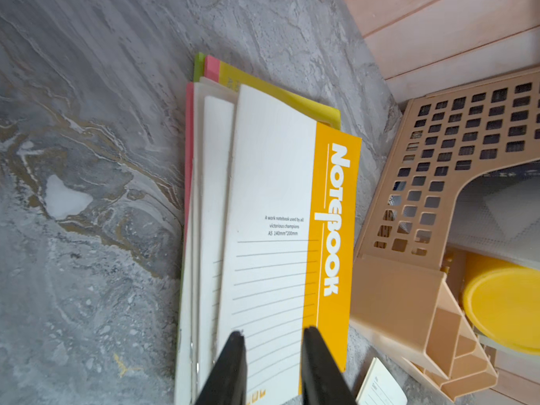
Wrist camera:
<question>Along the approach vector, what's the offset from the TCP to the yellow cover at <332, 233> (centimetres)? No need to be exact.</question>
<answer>About 12 cm.</answer>
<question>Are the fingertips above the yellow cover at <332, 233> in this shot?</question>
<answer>No.</answer>
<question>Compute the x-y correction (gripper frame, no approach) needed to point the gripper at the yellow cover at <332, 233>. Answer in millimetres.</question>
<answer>The gripper should go 48 mm to the right and 41 mm down.</answer>
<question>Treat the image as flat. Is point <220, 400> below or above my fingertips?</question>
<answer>In the image, point <220, 400> is below the fingertips.</answer>
